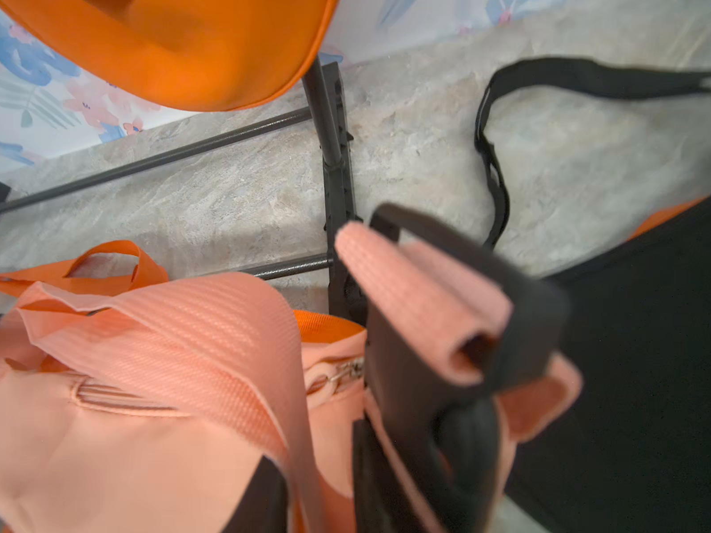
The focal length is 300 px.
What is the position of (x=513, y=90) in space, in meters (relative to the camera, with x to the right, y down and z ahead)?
(0.156, -0.165, 0.316)

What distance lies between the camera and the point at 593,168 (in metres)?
0.270

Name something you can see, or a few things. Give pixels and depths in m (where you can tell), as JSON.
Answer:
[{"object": "peach strap", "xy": [419, 286]}, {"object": "black bag", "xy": [660, 346], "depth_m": 0.191}]

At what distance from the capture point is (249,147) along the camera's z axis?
373 millimetres

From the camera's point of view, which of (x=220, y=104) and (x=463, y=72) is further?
(x=463, y=72)

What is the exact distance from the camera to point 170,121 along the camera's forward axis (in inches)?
17.62

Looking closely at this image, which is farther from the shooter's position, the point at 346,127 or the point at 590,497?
the point at 346,127

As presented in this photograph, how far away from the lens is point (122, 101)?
1.370 feet

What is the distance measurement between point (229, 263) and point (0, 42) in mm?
423

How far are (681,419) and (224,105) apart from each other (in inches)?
11.82

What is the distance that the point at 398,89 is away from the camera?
36.1 centimetres

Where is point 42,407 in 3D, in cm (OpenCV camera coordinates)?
(-20.4, 8.6, 17.6)

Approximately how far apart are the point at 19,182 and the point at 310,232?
55.6 cm

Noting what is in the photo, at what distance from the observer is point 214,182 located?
0.357 metres

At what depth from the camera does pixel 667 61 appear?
0.990 feet

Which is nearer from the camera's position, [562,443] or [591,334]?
[562,443]

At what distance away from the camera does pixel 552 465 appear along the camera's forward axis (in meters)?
0.171
